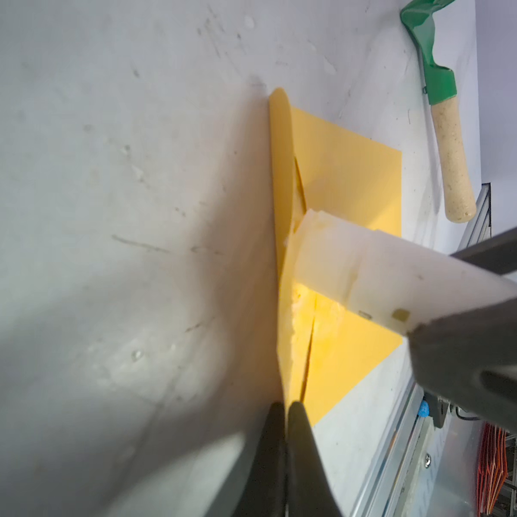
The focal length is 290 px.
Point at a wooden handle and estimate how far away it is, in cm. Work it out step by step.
Location: (461, 205)
Opposite edges: (445, 100), (462, 222)
Size in pixels = sqrt((462 - 445)**2 + (222 - 100)**2) = 123 px
Actual size ~ 8.7 cm
Distance = focal length * actual size / size in pixels = 290 * 8.7 / 123 = 20.5 cm
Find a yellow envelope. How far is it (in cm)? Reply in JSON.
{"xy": [337, 173], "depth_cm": 11.9}
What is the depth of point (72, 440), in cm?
5.5
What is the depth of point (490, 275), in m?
0.075
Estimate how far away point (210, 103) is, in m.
0.073
